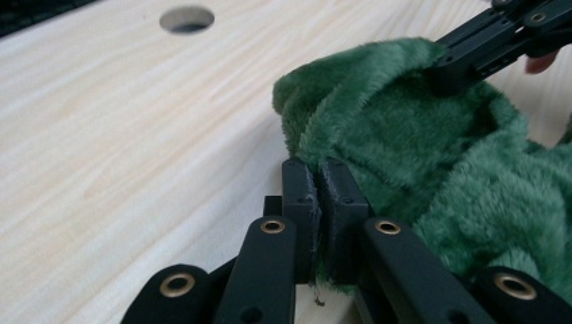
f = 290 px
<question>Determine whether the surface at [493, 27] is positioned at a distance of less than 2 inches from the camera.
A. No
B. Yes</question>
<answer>A</answer>
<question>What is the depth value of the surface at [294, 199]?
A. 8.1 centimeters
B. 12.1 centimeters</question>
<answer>A</answer>
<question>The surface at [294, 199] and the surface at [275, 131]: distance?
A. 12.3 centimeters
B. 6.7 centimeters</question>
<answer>A</answer>
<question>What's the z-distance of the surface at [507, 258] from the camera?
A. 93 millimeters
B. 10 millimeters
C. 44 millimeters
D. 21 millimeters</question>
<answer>A</answer>
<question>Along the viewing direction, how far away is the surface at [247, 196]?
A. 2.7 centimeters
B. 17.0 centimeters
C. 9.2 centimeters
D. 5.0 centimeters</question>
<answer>B</answer>
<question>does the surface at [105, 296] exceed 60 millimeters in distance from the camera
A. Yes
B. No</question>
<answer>A</answer>
